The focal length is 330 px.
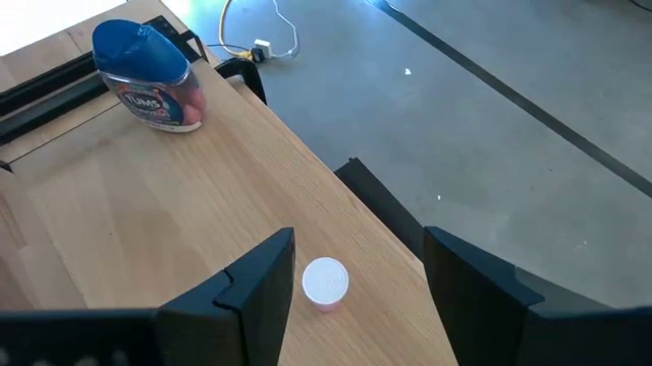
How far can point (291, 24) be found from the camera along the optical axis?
1.837 metres

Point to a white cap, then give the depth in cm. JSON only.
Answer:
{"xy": [326, 282], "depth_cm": 18.5}

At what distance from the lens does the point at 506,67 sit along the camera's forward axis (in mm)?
1705

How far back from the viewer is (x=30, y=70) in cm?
52.6

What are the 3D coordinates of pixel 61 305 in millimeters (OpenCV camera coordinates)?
(-309, 139, 371)

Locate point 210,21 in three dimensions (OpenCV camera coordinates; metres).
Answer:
(-0.690, -0.910, 1.842)

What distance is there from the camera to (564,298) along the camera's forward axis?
61mm

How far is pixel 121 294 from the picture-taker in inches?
9.36

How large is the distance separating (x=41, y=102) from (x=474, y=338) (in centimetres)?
64.6

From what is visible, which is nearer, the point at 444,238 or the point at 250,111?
the point at 444,238

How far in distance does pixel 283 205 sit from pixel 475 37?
1.926 m

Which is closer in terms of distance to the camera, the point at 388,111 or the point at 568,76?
the point at 388,111

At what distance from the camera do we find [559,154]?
1469mm

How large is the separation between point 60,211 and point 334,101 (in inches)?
55.62

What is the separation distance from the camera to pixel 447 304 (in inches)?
3.48

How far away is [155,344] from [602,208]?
1738 millimetres

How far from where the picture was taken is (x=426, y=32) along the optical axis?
182.1 cm

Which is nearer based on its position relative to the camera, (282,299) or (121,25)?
(282,299)
